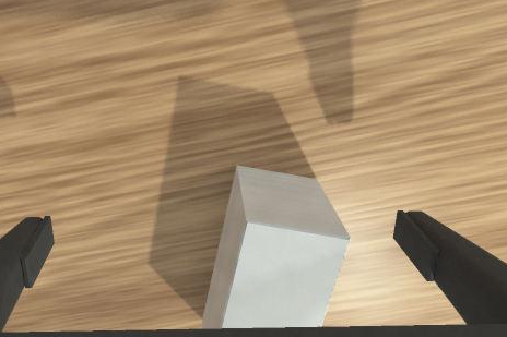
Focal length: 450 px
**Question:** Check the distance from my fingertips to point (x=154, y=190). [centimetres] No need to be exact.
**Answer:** 5 cm

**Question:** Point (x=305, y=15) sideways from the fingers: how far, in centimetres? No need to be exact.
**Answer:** 3 cm right

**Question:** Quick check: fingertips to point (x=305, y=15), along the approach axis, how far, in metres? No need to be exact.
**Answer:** 0.04 m

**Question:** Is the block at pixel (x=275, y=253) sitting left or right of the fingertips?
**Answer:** Right

